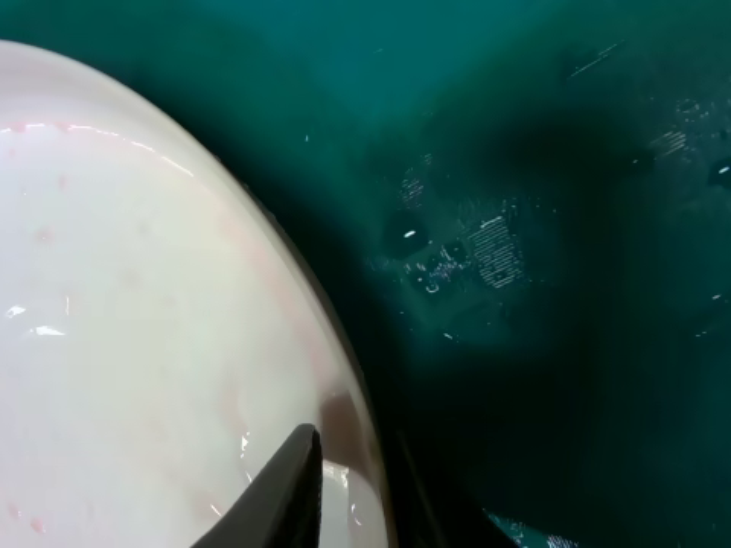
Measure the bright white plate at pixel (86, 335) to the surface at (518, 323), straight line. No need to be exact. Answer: Approximately 10 centimetres
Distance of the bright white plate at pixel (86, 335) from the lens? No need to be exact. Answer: Approximately 12 centimetres
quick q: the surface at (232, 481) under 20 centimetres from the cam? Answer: Yes
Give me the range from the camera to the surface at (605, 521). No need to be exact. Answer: Approximately 9 centimetres
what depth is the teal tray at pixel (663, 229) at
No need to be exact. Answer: Approximately 8 centimetres
